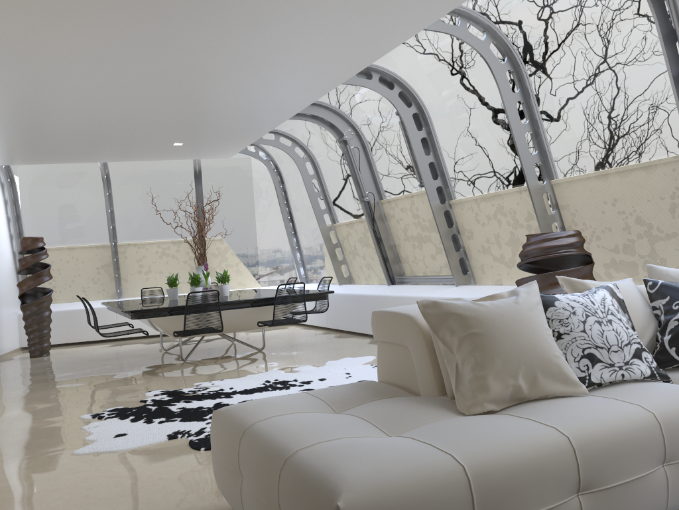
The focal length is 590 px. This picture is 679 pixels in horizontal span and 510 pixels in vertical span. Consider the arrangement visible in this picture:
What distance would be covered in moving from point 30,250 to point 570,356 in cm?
876

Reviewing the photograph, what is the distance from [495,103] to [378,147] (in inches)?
89.4

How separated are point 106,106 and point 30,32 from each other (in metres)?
1.96

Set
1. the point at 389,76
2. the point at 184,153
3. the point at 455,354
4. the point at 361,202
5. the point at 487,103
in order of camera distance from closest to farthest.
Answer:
the point at 455,354, the point at 487,103, the point at 389,76, the point at 361,202, the point at 184,153

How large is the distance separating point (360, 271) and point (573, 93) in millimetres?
4951

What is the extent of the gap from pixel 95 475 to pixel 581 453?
266cm

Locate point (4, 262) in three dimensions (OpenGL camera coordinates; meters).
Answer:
(-5.42, -0.12, -9.53)

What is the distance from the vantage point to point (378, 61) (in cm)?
635

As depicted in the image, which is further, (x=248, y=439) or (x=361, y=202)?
(x=361, y=202)

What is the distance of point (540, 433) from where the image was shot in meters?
2.05

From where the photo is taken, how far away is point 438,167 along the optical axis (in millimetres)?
6894

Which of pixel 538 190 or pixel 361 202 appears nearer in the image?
pixel 538 190

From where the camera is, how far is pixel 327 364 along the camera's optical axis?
21.1ft

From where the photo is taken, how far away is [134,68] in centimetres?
507

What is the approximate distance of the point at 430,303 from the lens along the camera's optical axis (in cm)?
265

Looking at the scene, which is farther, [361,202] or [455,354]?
[361,202]

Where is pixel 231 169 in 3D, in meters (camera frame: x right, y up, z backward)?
(-1.96, 1.55, -10.65)

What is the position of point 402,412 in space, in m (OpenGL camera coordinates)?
(0.26, -0.64, -2.41)

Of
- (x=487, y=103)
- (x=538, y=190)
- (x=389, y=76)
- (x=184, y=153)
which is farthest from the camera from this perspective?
(x=184, y=153)

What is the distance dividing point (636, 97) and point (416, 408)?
11.4 ft

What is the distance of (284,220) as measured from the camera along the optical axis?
1094 cm

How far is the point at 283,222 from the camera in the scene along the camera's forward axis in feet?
36.7

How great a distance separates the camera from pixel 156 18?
13.5ft
